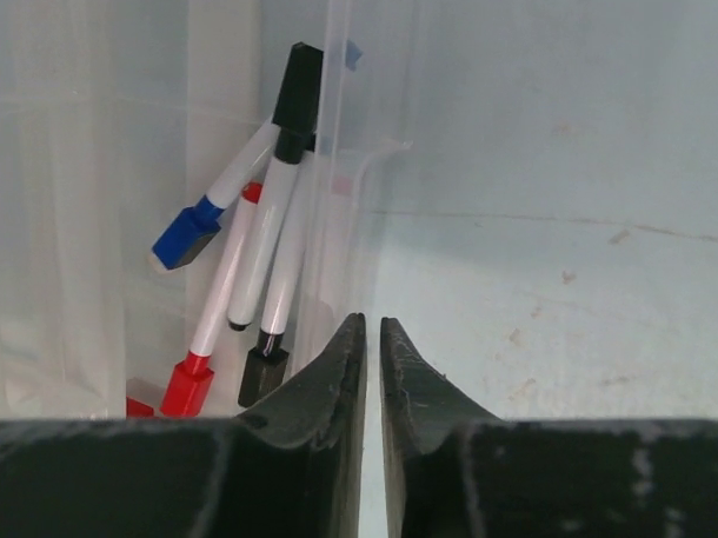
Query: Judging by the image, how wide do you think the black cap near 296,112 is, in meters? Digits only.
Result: 0.013
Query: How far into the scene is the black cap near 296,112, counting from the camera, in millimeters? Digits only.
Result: 162
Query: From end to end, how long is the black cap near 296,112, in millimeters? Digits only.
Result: 37
